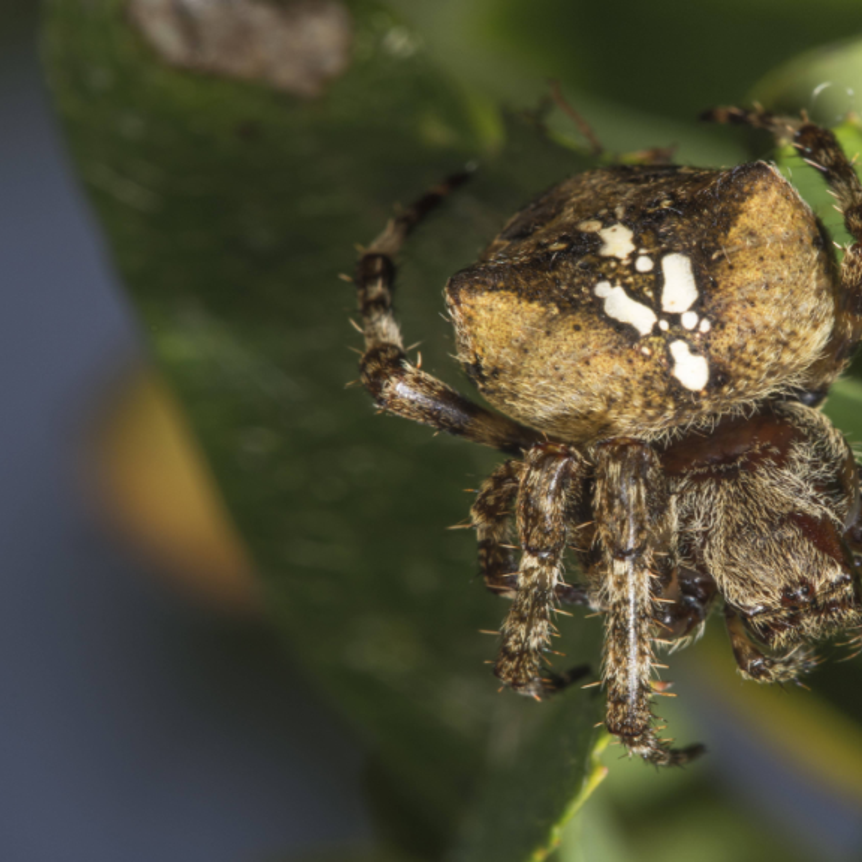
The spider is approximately 1.3 centimeters in width.
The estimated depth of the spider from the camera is 4.5 centimeters.
